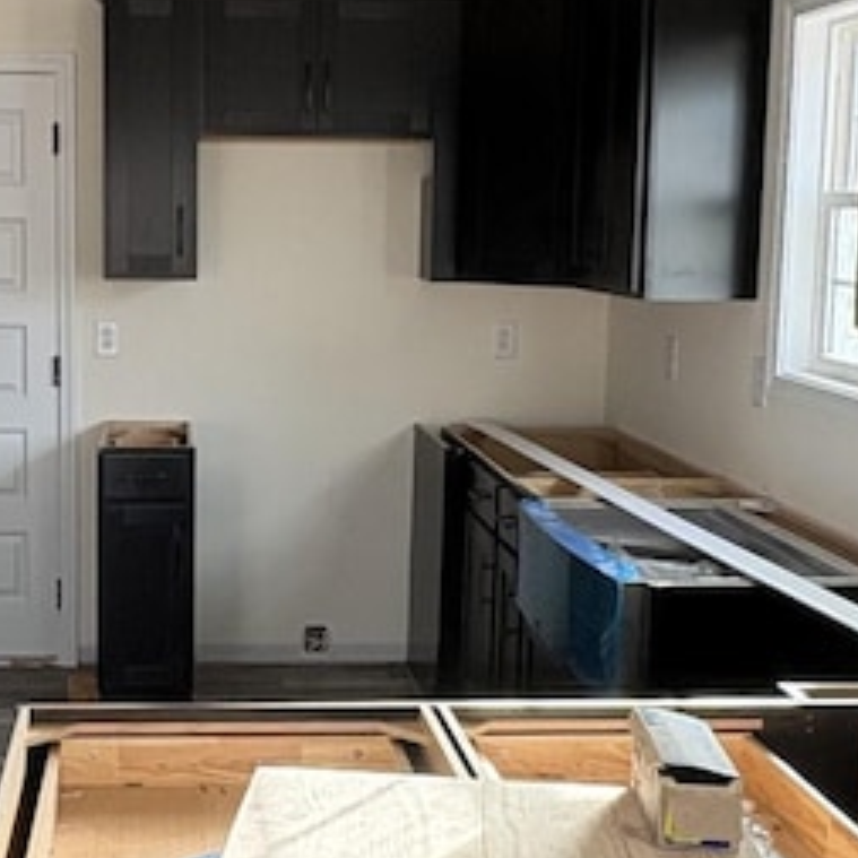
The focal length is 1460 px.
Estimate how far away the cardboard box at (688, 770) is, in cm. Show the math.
Edge pixels: (686, 713), (686, 851)
True size ≈ 15.5 cm
Size in the image = 851 − 713 = 138 px
Distance from the camera = focal length × true size / size in the image = 1460 × 15.5 / 138 = 164.0 cm
